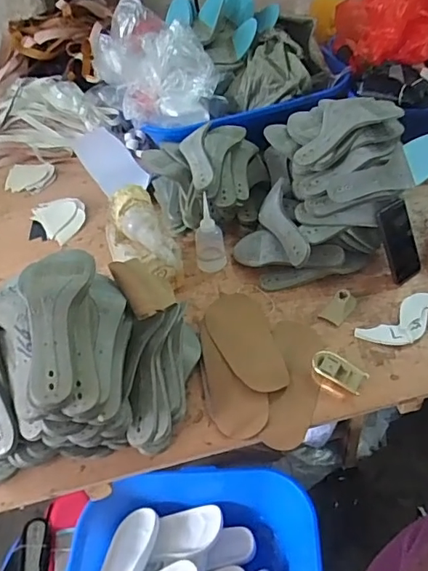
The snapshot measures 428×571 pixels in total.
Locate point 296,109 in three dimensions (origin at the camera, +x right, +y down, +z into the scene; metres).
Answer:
(0.201, -0.426, 1.159)

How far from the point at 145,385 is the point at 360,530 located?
90.8cm

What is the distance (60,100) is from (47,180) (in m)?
0.223

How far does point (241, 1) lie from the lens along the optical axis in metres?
1.268

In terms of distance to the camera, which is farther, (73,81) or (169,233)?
(73,81)

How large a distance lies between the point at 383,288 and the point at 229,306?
32.1 centimetres

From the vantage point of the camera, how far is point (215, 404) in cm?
83.3

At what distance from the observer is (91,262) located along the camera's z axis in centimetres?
75.9

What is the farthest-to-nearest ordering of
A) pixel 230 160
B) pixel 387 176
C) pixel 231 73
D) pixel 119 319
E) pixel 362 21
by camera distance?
pixel 362 21, pixel 231 73, pixel 230 160, pixel 387 176, pixel 119 319

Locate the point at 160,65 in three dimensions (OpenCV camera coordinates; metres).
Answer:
(-0.128, -0.534, 1.176)

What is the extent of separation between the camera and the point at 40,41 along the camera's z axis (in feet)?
4.903

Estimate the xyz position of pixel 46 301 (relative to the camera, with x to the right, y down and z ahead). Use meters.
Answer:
(-0.228, 0.021, 0.692)

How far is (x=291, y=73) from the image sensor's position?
1204mm

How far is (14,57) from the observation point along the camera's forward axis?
1502 mm

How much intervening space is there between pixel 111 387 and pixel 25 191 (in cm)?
78.9

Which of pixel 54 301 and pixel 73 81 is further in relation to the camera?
pixel 73 81

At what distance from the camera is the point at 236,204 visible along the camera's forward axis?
1.060m

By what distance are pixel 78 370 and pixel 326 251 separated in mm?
549

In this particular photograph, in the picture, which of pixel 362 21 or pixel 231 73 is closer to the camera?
pixel 231 73

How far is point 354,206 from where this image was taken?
967 millimetres

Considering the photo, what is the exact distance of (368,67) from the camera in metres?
1.248

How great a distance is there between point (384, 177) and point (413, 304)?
25.9cm

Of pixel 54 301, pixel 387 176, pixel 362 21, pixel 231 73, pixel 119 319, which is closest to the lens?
pixel 54 301
